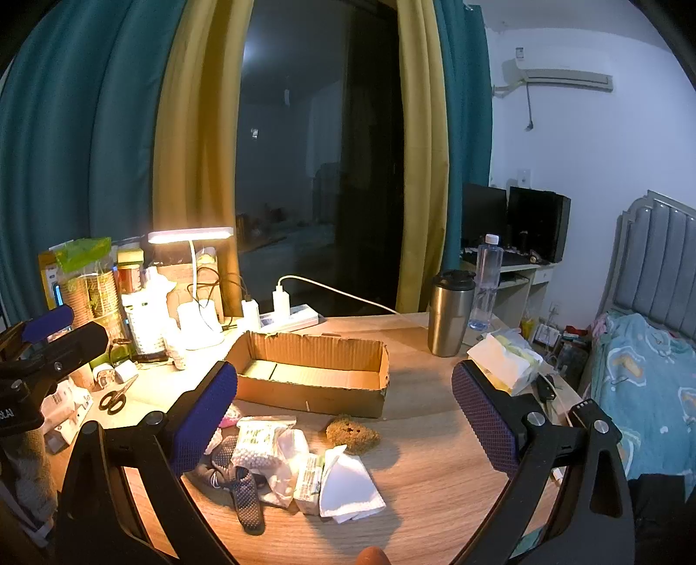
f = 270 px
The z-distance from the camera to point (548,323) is 1646 millimeters.
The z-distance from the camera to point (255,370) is 464 millimeters.
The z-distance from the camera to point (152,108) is 492 millimeters.
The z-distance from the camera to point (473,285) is 461 millimeters.
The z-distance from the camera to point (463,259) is 1244 millimeters.
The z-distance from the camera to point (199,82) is 527 millimeters.
